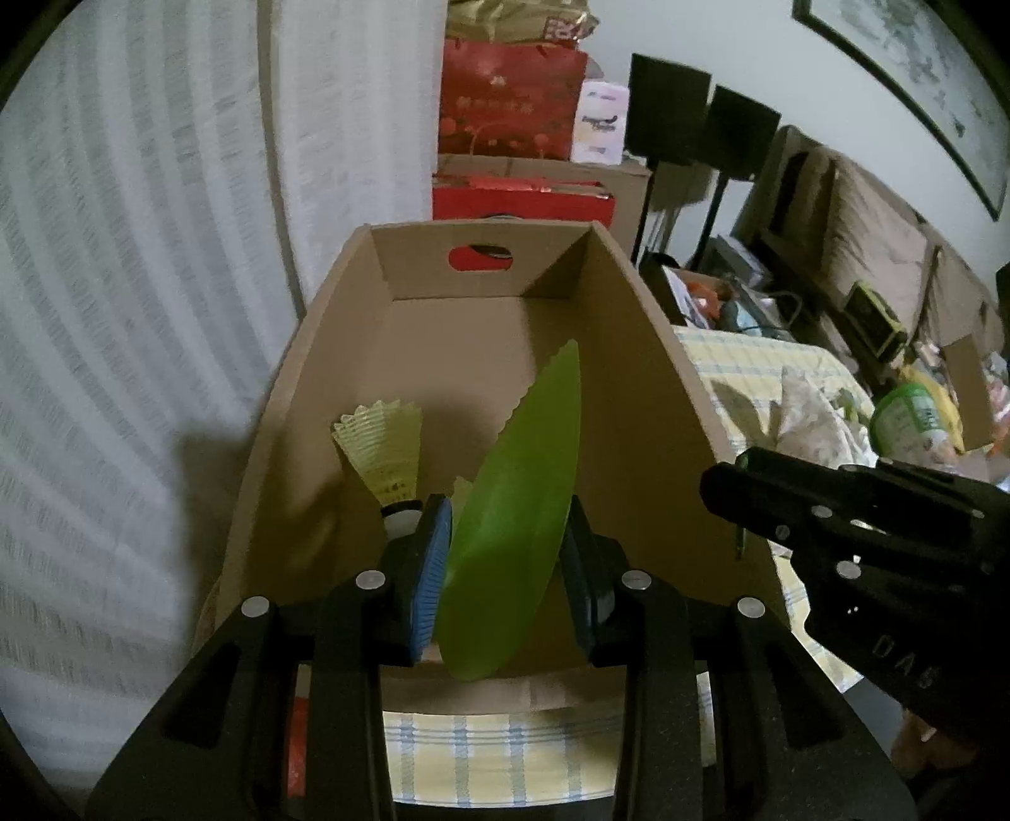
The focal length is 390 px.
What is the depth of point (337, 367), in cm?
25.7
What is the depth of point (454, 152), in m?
0.533
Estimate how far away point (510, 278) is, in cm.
38.3
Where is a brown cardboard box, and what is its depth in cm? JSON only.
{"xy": [625, 180], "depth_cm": 56.6}
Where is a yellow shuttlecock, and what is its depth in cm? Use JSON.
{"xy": [380, 437], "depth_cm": 22.3}
